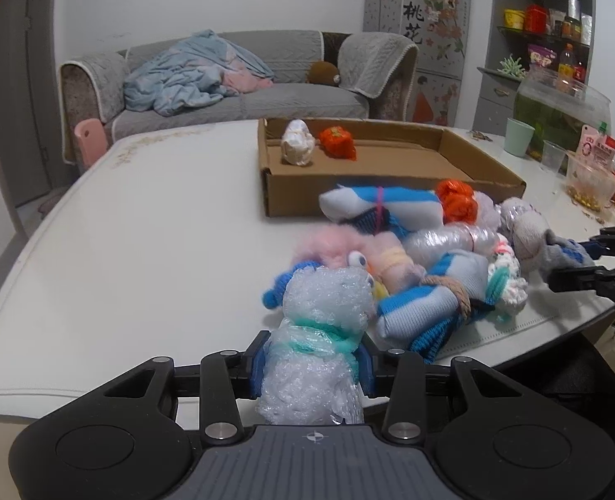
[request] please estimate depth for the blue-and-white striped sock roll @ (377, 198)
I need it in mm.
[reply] Approximately 245 mm
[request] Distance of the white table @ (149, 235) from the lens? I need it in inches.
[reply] Approximately 10.7 in
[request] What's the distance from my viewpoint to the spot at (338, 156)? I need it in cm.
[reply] Approximately 43.1 cm
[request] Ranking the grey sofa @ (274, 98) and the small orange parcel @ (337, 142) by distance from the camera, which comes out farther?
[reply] The grey sofa
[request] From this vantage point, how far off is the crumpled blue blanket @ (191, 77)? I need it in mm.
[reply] Approximately 1131 mm
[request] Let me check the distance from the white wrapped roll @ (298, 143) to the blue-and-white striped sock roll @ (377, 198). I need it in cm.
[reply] Approximately 17.8 cm
